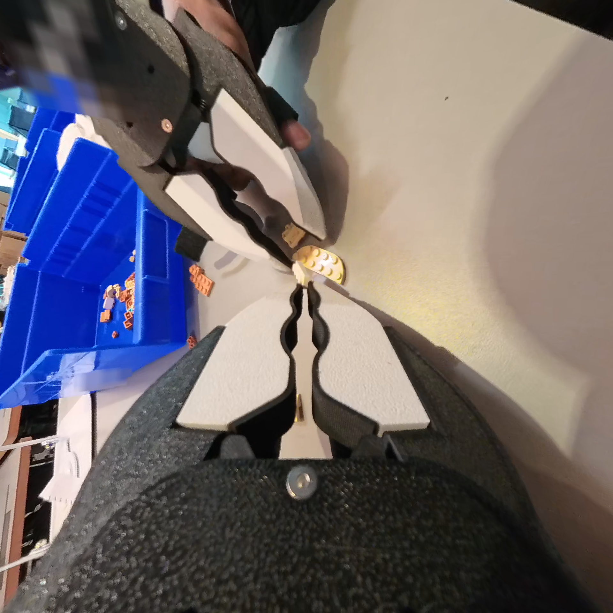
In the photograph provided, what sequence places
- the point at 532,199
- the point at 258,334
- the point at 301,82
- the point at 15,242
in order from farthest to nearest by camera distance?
the point at 15,242 > the point at 301,82 > the point at 532,199 > the point at 258,334

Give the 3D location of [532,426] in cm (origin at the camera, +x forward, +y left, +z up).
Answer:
(10.2, -9.0, -4.8)

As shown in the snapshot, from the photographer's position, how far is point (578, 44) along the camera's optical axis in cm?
11.3

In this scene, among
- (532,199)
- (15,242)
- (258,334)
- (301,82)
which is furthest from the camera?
(15,242)

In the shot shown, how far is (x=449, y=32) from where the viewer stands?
0.491 ft

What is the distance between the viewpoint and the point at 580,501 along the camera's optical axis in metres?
0.091

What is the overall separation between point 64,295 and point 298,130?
0.465 metres

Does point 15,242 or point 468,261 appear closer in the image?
point 468,261

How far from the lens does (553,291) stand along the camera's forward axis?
10.5 cm

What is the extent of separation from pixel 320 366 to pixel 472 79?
0.174 metres

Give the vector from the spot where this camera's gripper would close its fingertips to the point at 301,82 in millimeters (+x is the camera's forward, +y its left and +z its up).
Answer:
(79, 3, 182)

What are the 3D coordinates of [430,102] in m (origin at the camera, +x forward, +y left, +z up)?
(0.150, -0.072, 0.119)

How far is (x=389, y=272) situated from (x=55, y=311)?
1.632 feet

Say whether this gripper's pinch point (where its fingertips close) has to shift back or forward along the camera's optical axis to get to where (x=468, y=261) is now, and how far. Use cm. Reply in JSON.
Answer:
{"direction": "back", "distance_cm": 1.8}

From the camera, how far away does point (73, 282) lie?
0.425m

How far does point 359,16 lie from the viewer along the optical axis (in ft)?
0.636

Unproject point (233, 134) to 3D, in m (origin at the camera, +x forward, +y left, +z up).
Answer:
(0.140, 0.040, 0.094)

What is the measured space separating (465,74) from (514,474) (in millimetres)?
189

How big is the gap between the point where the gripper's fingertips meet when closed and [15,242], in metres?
2.767

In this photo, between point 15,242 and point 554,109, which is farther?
point 15,242

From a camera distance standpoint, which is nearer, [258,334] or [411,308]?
[258,334]

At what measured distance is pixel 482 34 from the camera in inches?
5.45

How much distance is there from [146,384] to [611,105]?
39.9 centimetres

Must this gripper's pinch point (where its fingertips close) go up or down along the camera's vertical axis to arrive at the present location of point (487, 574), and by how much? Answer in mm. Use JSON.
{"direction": "down", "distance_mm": 51}

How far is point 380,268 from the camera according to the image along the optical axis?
0.151 metres

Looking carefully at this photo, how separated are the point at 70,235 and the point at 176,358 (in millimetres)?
244

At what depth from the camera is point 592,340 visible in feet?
0.315
